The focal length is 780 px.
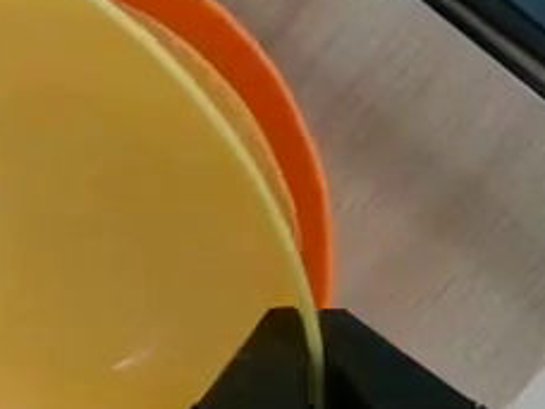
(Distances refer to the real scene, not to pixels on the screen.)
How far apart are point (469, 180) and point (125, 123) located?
85mm

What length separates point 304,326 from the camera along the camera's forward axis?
3.83 inches

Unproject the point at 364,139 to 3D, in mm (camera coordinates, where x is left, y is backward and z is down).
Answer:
(-21, -182, -15)

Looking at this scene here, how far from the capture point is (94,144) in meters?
0.137

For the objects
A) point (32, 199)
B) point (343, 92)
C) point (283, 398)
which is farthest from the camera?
point (343, 92)

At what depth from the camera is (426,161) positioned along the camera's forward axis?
7.12 inches

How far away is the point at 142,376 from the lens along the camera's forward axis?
0.147 m

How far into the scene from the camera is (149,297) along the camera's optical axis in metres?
0.144

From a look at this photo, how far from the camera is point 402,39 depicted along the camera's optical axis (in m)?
0.180

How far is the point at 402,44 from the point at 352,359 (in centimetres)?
10.8

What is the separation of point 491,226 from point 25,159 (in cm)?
10.4

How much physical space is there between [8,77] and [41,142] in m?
0.013

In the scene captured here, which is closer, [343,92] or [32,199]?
[32,199]

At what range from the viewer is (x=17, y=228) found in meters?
0.146

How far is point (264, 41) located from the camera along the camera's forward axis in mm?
183

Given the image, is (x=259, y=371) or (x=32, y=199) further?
(x=32, y=199)

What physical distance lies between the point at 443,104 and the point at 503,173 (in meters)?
0.021

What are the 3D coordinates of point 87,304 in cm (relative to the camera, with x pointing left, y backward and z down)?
(3.5, -14.8, 1.9)

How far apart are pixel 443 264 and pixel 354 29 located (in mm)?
58

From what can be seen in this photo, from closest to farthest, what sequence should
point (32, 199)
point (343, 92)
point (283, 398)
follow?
point (283, 398) → point (32, 199) → point (343, 92)

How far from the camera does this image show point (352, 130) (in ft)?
0.598

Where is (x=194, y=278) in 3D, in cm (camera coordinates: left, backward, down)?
(1.4, -13.9, 1.3)
